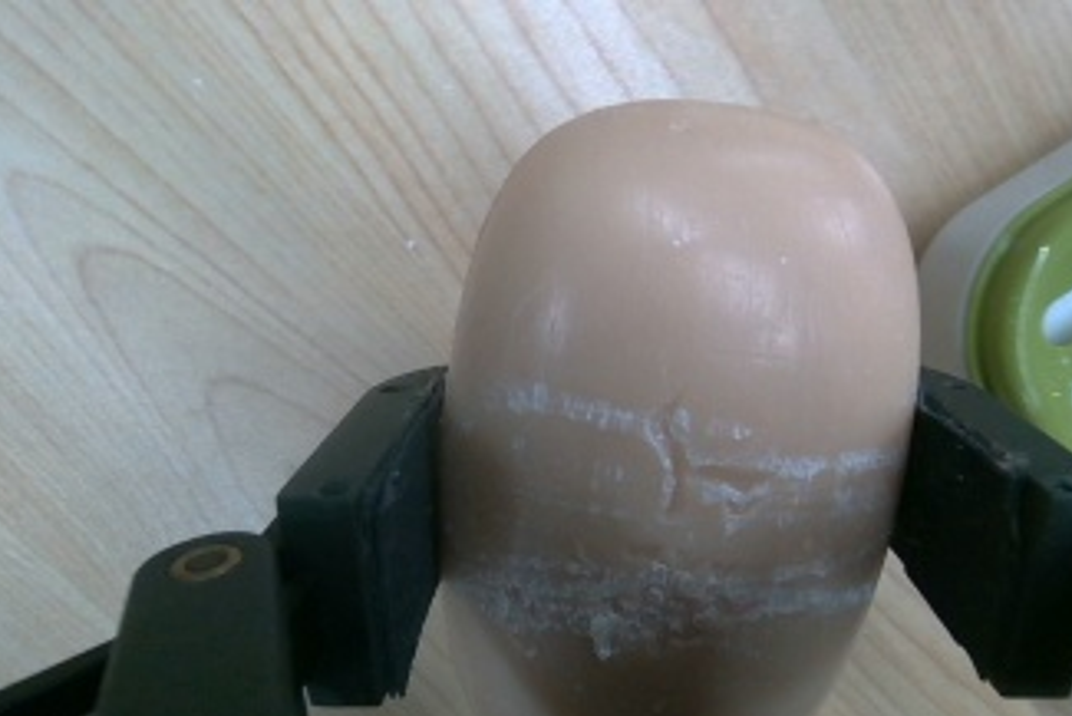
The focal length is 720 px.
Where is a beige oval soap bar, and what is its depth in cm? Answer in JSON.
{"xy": [681, 374], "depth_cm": 7.3}
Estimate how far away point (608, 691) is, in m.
0.08
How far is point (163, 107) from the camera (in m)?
0.12
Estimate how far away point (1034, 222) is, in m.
0.11
